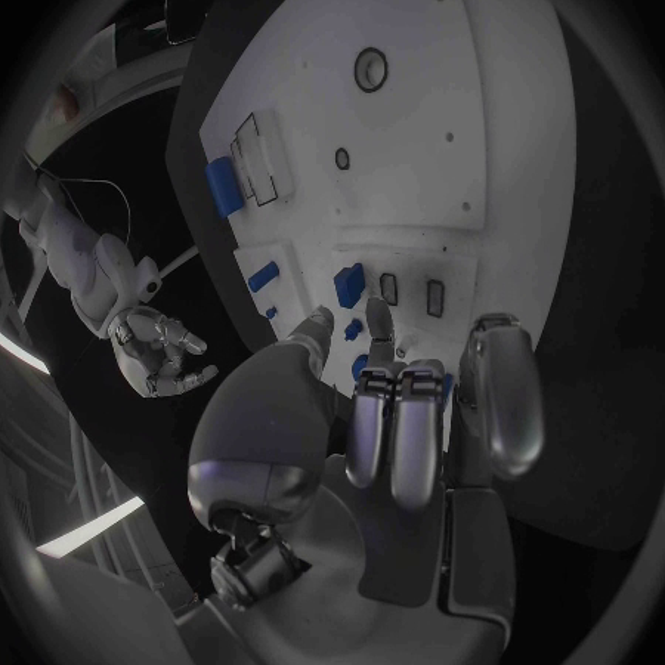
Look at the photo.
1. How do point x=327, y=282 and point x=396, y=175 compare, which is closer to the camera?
Point x=396, y=175 is in front.
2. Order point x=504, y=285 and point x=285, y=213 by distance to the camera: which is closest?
Point x=504, y=285 is the nearer one.
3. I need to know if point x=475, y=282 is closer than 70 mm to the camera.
No.
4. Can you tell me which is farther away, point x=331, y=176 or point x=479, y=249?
Point x=331, y=176 sits farther back.
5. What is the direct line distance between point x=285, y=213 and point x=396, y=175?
Roughly 127 mm.
